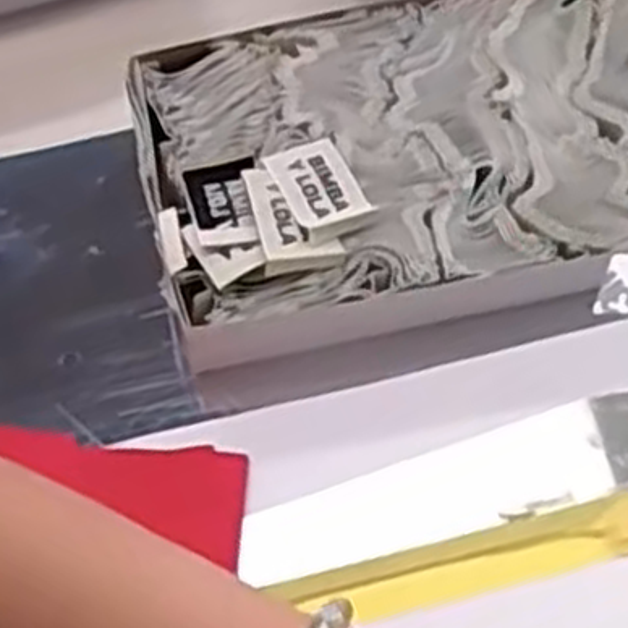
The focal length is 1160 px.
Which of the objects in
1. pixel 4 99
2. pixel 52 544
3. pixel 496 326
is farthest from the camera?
pixel 4 99

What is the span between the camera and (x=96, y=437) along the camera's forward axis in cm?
48.6

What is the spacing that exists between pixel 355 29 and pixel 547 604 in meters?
0.281

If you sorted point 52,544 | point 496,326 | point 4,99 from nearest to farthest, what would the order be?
point 52,544 → point 496,326 → point 4,99

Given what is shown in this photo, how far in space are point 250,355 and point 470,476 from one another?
10.5 cm

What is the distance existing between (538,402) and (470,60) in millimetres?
167

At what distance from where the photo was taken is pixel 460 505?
46.7cm

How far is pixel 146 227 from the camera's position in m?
0.542

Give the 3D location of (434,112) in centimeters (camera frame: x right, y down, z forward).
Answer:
(5.5, -9.2, 53.5)

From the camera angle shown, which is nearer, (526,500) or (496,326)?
(526,500)

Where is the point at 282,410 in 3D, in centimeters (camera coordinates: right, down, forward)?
(-1.4, 4.1, 49.2)

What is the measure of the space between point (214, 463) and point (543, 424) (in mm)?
138

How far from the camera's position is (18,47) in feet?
2.066

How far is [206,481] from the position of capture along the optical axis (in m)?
0.476

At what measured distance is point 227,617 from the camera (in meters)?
0.389

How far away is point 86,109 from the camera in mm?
603

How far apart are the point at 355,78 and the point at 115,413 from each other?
0.192 m

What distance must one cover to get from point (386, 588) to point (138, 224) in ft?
0.680

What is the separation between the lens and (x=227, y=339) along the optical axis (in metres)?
0.481

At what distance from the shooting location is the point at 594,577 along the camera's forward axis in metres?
0.450

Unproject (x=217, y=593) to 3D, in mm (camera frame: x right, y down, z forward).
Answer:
(-33, 95, 392)

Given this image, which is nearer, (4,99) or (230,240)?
(230,240)

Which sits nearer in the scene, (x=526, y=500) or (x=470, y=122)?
(x=526, y=500)
